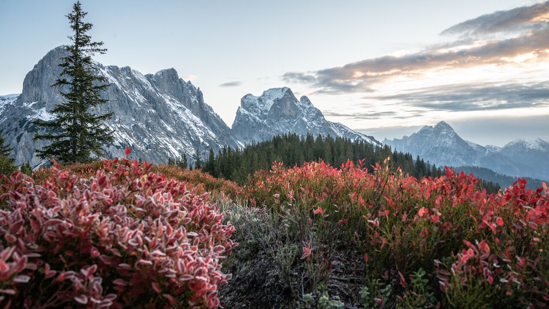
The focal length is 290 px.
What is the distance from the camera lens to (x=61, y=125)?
22828mm

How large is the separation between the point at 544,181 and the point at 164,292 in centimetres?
383

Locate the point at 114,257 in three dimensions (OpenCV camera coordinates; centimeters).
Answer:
(-116, 75, 212)

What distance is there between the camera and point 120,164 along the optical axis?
3615 mm

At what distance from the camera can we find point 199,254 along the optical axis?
105 inches

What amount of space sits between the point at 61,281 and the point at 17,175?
5.71ft

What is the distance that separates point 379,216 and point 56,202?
10.7 feet

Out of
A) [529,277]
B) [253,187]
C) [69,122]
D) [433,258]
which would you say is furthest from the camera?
[69,122]

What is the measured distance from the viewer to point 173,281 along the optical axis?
2.11 meters

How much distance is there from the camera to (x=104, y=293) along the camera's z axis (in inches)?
82.5

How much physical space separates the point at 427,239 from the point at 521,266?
2.66 feet

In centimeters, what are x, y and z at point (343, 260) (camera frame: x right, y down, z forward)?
(91, 138, 380)

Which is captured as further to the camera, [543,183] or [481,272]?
[543,183]

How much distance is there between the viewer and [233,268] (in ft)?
14.7

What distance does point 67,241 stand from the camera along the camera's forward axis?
207 cm

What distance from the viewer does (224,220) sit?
217 inches

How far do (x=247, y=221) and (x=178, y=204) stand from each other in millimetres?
2577

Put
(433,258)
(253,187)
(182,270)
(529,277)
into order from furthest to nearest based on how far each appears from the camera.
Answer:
(253,187), (433,258), (529,277), (182,270)

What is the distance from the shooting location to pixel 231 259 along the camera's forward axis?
14.8 ft

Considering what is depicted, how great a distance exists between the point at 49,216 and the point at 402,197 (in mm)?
3989

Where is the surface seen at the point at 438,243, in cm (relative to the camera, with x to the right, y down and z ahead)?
(179, 97, 316)

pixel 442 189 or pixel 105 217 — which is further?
pixel 442 189

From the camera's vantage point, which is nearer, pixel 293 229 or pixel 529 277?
pixel 529 277
